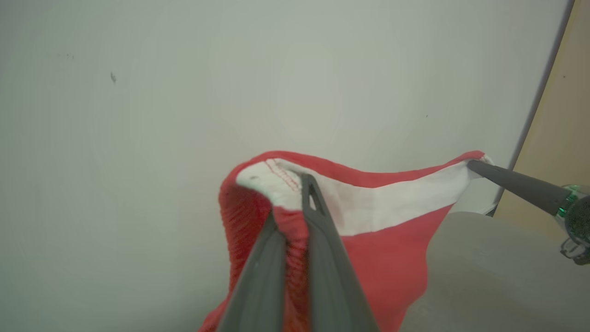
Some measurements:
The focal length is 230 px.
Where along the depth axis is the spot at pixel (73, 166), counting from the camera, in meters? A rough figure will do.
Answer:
~0.21 m.
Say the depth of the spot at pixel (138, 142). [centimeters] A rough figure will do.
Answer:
~23 cm.
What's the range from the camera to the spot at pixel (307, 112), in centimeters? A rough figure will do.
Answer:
~33 cm.
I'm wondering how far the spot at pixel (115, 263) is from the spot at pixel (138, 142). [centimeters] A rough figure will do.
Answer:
~15 cm.
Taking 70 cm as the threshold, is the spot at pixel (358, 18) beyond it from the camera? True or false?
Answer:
False.
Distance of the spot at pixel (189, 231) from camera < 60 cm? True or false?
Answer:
True.
